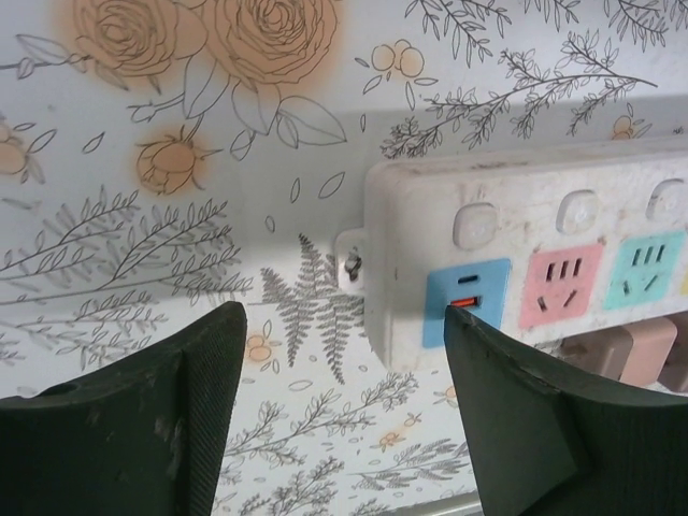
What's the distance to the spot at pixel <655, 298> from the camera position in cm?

18.5

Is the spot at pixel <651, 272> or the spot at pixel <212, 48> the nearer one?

spot at pixel <212, 48>

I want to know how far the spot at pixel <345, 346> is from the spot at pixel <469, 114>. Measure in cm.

10.9

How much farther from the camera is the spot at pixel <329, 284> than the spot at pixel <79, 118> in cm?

4.8

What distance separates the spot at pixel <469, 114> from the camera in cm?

15.7

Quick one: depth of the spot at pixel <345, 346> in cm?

18.8

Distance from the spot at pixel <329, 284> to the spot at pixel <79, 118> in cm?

10.2

